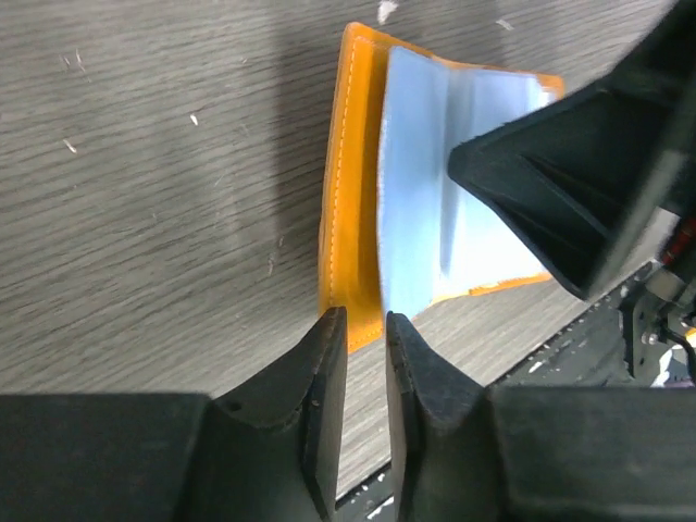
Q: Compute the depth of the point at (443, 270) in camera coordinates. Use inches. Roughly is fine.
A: 8
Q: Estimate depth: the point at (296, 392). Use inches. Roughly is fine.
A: 3
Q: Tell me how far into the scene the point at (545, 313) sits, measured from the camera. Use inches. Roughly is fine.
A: 11
